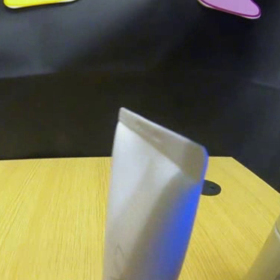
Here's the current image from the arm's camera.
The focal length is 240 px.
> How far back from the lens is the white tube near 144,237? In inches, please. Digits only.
2.8
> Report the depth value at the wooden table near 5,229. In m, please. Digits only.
0.217
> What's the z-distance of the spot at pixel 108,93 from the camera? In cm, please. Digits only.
40.3
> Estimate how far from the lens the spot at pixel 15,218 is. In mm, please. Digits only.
240
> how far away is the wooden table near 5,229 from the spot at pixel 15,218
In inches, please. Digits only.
1.0
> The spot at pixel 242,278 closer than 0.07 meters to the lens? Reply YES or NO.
NO
